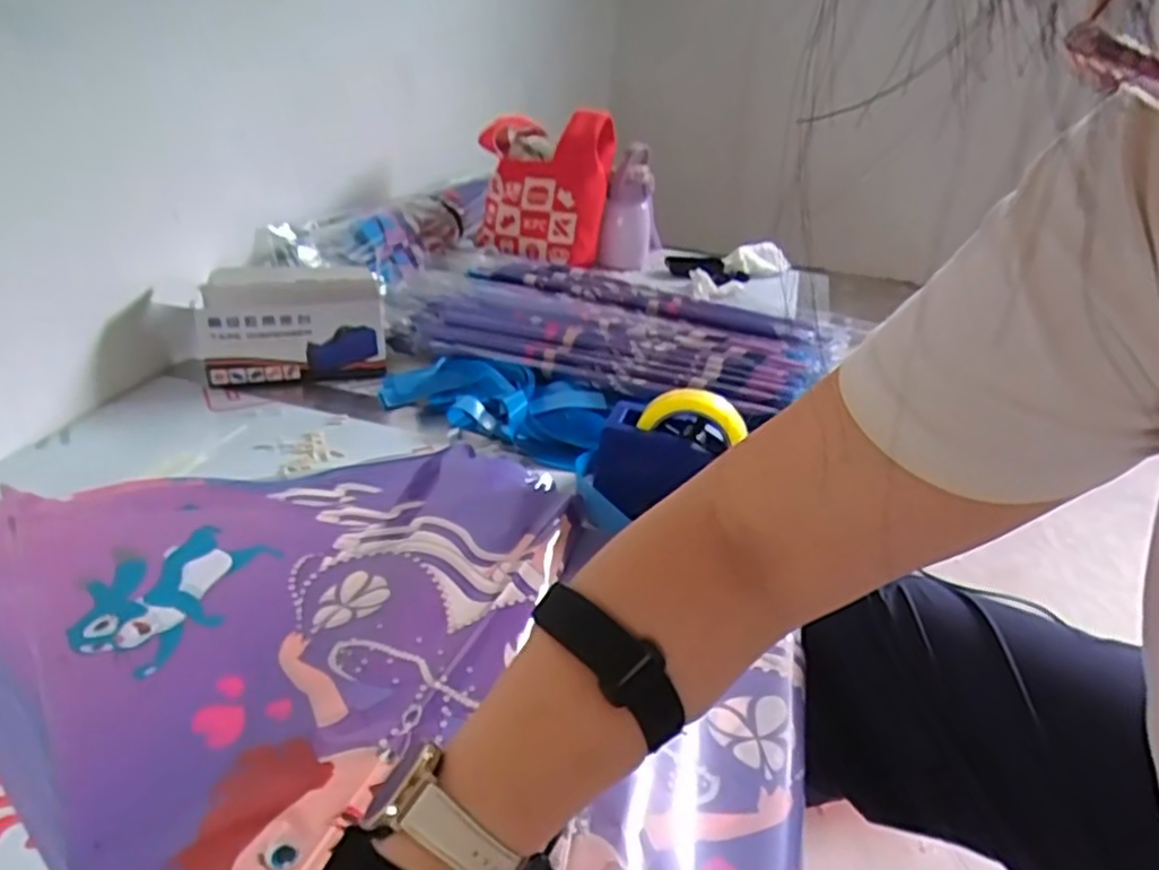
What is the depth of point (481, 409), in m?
0.881
